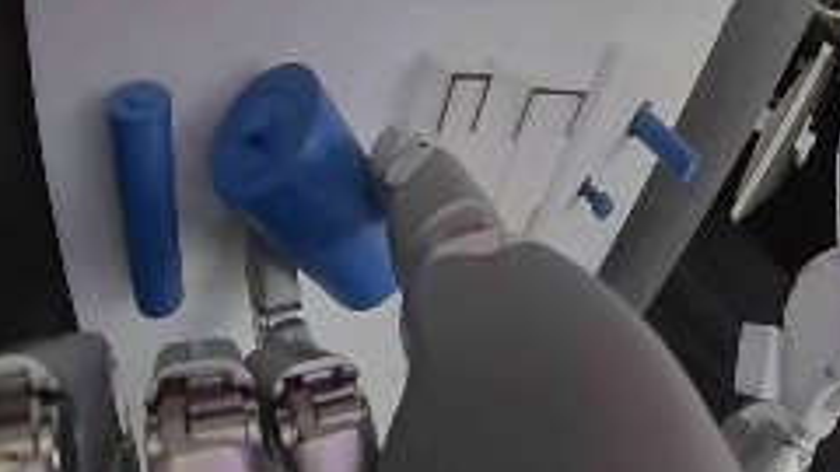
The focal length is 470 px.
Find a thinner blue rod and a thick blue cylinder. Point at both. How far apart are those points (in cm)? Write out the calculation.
Thinner blue rod: pixel (141, 190), depth ≈ 9.4 cm
Thick blue cylinder: pixel (313, 180), depth ≈ 10.8 cm
Offset in the image plane ≈ 3.8 cm
Depth offset = 10.8 − 9.4 = 1.4 cm
Total distance = √(offset in the image plane² + depth offset²) = √(3.8² + 1.4²) = 4.0 cm
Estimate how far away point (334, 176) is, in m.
0.11
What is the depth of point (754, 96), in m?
0.50
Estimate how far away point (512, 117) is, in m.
0.18
